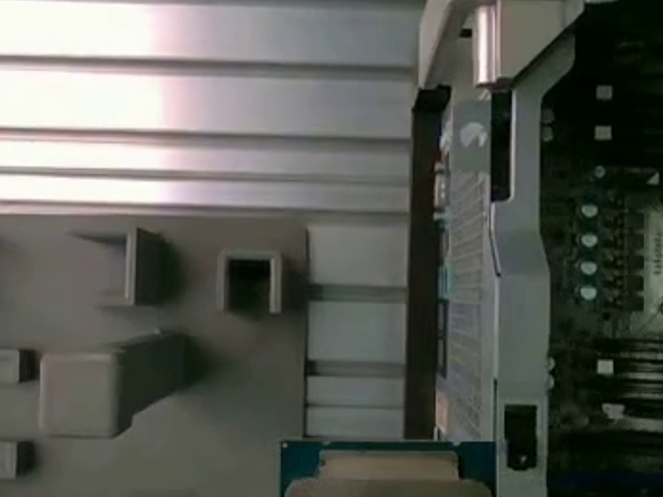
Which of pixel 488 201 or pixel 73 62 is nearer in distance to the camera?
pixel 488 201

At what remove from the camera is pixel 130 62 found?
1.357 ft

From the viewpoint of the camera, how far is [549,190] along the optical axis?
1.262 ft

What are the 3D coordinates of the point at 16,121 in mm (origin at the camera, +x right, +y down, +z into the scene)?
(-171, -69, 413)

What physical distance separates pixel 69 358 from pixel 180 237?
0.491 ft

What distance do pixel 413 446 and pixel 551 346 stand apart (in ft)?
0.768

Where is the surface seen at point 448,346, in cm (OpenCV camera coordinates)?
(5.3, 4.5, 34.5)

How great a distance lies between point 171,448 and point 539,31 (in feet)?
0.905

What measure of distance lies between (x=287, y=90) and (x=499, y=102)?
181 mm

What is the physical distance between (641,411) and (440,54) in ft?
0.682

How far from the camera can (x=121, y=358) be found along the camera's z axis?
0.862 ft

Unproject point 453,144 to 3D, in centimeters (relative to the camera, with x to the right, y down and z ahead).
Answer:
(5.5, -4.7, 34.0)

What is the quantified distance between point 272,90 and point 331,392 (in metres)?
0.165

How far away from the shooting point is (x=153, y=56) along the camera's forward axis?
16.27 inches

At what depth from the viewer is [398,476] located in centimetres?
15.3

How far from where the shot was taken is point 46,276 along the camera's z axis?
40.1cm

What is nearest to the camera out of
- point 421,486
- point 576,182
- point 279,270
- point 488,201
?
point 421,486

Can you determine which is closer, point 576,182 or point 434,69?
point 434,69

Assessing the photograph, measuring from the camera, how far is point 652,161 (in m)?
0.383

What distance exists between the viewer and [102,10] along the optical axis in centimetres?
41.5

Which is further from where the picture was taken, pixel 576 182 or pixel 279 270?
pixel 576 182

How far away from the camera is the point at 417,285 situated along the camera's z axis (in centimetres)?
38.5

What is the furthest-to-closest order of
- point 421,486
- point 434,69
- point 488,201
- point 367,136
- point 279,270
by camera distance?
point 367,136, point 279,270, point 434,69, point 488,201, point 421,486
